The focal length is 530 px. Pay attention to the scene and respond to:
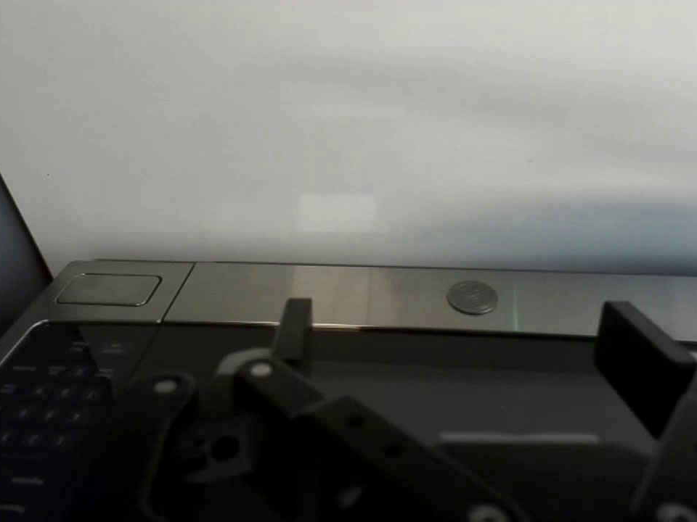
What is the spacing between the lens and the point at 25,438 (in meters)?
0.278

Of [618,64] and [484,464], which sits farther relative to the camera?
[618,64]

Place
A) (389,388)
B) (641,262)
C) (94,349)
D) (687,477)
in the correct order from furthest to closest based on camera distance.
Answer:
1. (641,262)
2. (94,349)
3. (389,388)
4. (687,477)

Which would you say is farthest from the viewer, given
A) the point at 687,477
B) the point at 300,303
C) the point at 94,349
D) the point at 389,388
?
the point at 94,349

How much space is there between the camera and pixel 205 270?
1.266ft

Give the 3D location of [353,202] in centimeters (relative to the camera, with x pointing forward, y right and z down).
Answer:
(36.8, 0.4, -4.0)

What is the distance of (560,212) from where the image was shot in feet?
1.159

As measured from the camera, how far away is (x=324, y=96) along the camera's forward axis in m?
0.326

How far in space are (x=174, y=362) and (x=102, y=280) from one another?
0.105 meters

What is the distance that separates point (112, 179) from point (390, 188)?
7.75 inches

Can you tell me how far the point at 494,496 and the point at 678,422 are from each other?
0.137ft

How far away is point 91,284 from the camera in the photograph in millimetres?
376

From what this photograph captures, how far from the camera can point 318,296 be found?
354mm

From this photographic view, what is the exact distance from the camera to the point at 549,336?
315 mm

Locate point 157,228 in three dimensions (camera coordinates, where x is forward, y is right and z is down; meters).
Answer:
(0.402, -0.144, -0.024)

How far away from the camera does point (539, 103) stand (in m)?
0.313

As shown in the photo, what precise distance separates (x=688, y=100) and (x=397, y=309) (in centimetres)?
20.6

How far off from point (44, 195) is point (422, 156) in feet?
0.912

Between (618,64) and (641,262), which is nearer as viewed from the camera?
(618,64)

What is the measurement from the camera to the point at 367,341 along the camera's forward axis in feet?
1.045

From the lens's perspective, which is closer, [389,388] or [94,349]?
[389,388]

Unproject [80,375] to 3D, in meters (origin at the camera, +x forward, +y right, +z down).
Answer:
(0.312, -0.156, 0.067)

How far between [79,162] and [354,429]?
1.172 feet
